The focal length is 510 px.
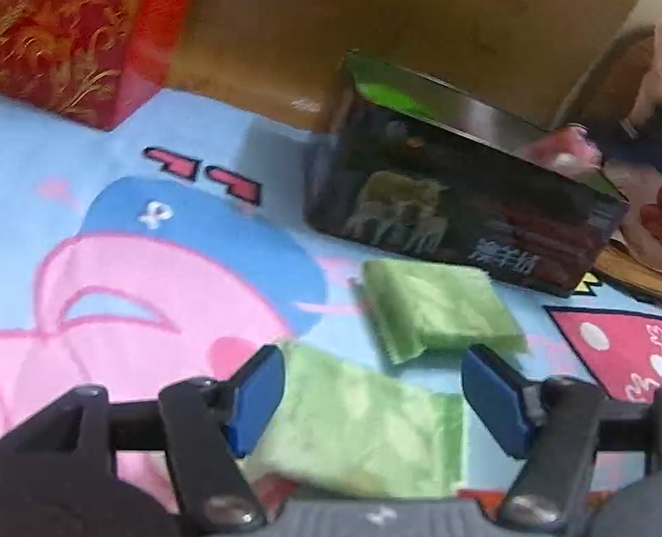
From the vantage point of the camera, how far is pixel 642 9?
38.3 cm

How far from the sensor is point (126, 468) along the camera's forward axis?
5.94 inches

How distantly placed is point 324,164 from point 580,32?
0.924 feet

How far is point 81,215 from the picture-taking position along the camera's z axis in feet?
0.754

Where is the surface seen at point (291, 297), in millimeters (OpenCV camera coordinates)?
(-19, 14, 244)

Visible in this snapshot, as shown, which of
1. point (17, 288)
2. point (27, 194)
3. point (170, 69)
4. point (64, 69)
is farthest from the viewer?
point (170, 69)

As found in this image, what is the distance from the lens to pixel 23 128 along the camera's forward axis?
262 mm

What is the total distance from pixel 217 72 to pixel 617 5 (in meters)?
0.355

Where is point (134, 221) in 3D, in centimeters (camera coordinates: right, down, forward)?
(-9.8, -2.2, 24.2)

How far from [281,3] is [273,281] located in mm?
247

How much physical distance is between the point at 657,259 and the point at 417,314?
34.8cm

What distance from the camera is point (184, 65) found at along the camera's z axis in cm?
38.6

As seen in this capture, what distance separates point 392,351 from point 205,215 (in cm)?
12.0

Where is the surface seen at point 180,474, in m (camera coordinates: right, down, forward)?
(-0.022, 0.030, 0.069)

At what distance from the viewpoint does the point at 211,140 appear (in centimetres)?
33.2

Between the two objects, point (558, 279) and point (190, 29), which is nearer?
point (558, 279)

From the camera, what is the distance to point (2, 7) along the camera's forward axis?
244 mm

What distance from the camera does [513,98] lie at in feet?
1.441

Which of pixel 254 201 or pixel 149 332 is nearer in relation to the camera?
pixel 149 332

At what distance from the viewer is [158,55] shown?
1.067ft

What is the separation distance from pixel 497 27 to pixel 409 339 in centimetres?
30.1

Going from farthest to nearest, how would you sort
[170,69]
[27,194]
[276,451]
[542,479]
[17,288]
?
[170,69], [27,194], [17,288], [276,451], [542,479]

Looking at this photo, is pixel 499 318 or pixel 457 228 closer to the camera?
pixel 499 318
